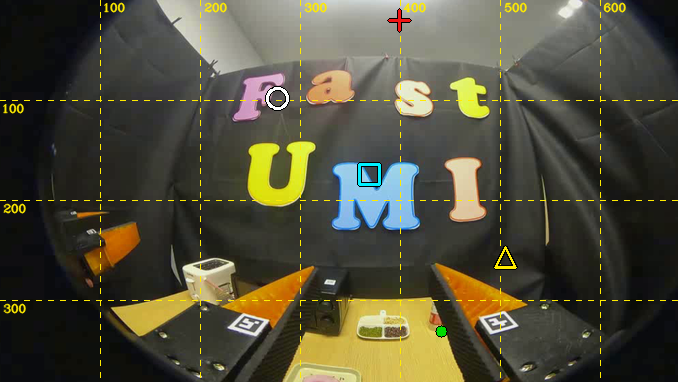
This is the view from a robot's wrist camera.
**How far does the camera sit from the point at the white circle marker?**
1003 millimeters

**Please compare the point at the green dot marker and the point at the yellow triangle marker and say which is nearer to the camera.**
the point at the green dot marker

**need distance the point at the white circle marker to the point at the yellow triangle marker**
1368 millimeters

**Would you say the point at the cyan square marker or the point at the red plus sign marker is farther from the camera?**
the point at the red plus sign marker

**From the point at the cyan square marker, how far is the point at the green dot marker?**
683 millimeters

